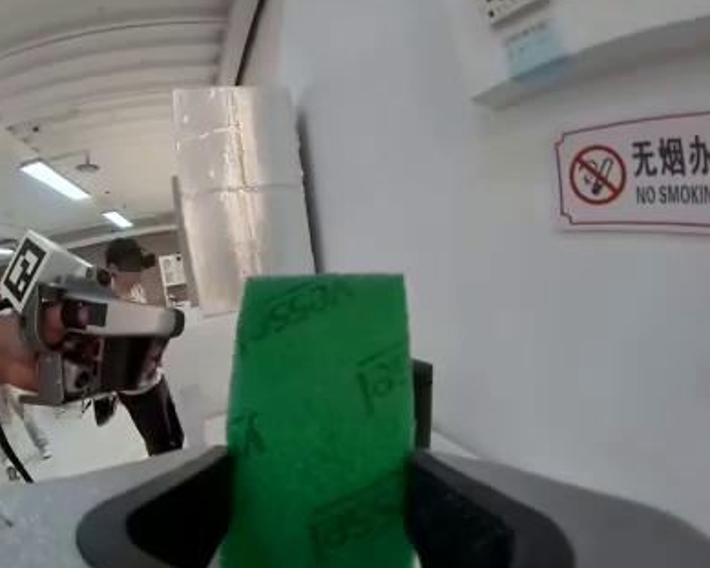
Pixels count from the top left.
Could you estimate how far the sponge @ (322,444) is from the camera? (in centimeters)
Roughly 8.6 cm
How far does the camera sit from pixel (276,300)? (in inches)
Roughly 4.0 in
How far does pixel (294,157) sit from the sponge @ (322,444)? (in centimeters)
Roughly 88.0 cm
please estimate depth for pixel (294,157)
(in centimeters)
Roughly 82.1 cm
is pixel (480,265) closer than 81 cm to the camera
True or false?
True
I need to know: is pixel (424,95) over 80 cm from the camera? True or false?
False
